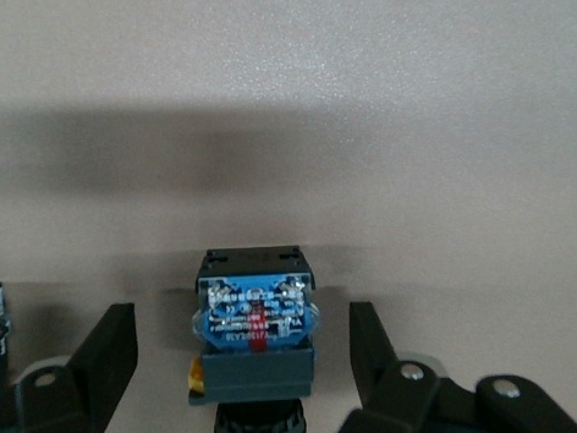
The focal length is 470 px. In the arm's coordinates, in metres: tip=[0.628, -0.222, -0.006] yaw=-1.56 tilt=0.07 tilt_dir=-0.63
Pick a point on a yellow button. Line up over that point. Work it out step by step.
Yellow button: at (252, 322)
Going straight down, the gripper lands at: (241, 319)
Gap right in the picture ≈ 0.003 m
Gap up in the picture ≈ 0.011 m
Picture right, in the arm's axes = (cos(yaw), sin(yaw)) = (cos(-1.56), sin(-1.56)) = (0.011, -1.000)
Picture up, in the arm's axes = (-sin(yaw), cos(yaw)) = (1.000, 0.011)
Move = gap right × picture right + gap up × picture up = 0.003 × (0.011, -1.000) + 0.011 × (1.000, 0.011) = (0.011, -0.003) m
Target = tip + move = (0.628, -0.222) + (0.011, -0.003) = (0.639, -0.225) m
Length of the move = √(0.011² + (-0.003)²) = 0.011 m
Lined up before moving (within 0.02 m)? 0.011 < 0.02, so yes
